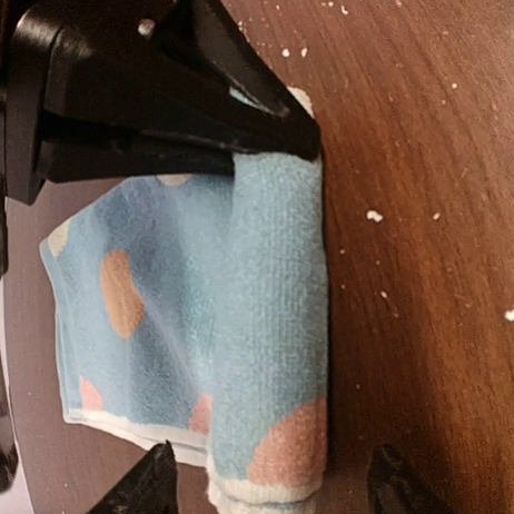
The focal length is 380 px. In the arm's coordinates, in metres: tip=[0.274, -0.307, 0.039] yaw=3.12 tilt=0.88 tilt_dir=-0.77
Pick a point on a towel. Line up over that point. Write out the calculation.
Towel: at (187, 277)
Where the gripper would land: (271, 466)
Gap right in the image ≈ -0.054 m
Gap up in the image ≈ 0.056 m
Image right, in the arm's axes = (cos(yaw), sin(yaw)) = (cos(3.12), sin(3.12)) = (-1.000, 0.022)
Image up, in the arm's axes = (-sin(yaw), cos(yaw)) = (-0.022, -1.000)
Move = gap right × image right + gap up × image up = -0.054 × (-1.000, 0.022) + 0.056 × (-0.022, -1.000) = (0.053, -0.057) m
New position = tip + move = (0.274, -0.307) + (0.053, -0.057) = (0.327, -0.364) m
Distance to move = √(0.053² + (-0.057)²) = 0.078 m
Already lined up (within 0.02 m)? 0.078 ≥ 0.02, so no
